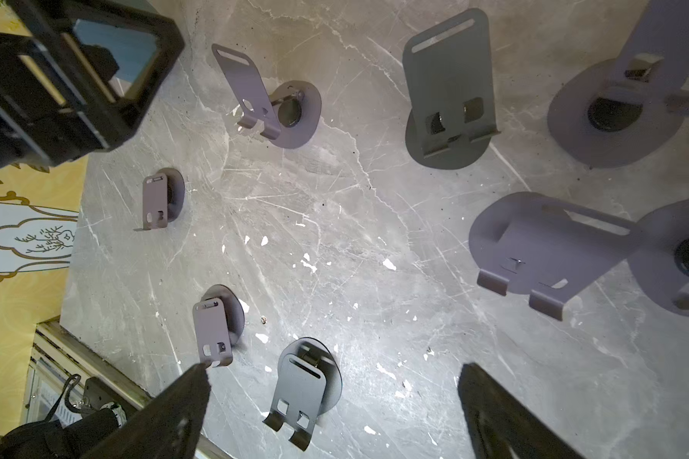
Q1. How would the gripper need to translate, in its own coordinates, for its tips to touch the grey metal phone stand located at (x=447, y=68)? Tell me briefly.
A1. Estimate: 9cm right, 10cm up and 16cm forward.

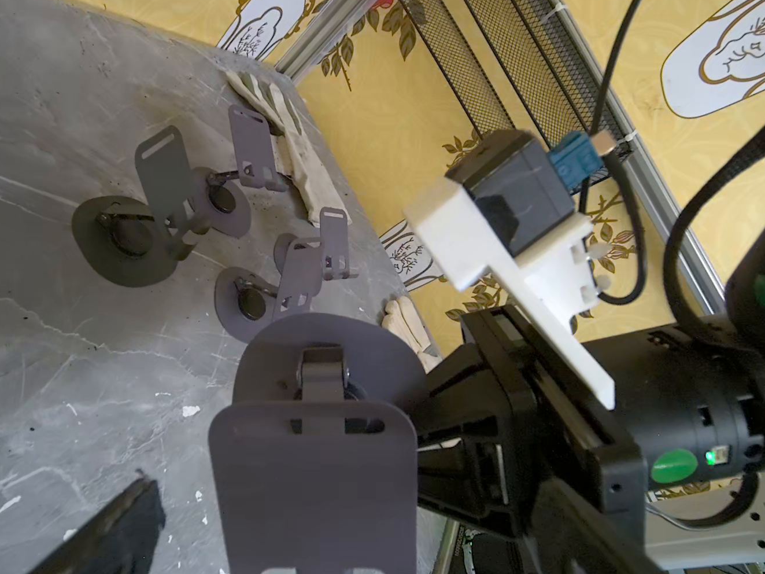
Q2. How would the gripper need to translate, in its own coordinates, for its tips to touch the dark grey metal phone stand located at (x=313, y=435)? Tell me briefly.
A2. Estimate: 1cm left, 0cm up and 2cm forward.

